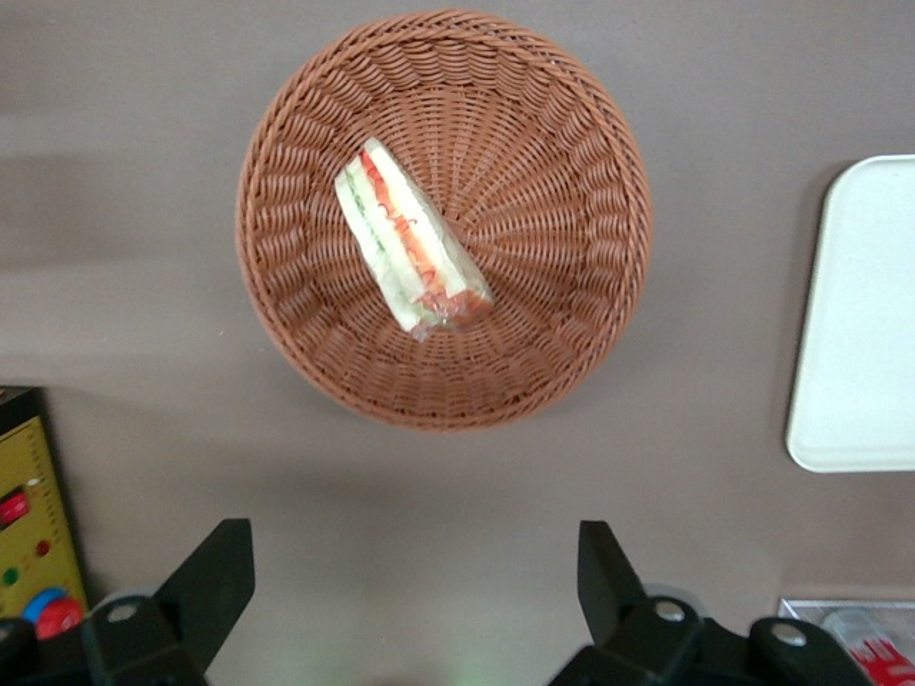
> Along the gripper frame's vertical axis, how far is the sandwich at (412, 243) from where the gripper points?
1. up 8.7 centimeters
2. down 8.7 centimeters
1
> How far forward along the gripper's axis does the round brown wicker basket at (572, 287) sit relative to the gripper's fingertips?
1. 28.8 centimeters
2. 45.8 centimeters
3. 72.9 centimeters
1
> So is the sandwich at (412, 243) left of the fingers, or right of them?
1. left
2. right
1
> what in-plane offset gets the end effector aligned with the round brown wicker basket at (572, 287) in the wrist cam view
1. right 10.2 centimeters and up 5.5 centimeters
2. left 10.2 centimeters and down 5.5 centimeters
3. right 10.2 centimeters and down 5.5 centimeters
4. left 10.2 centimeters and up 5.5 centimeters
1
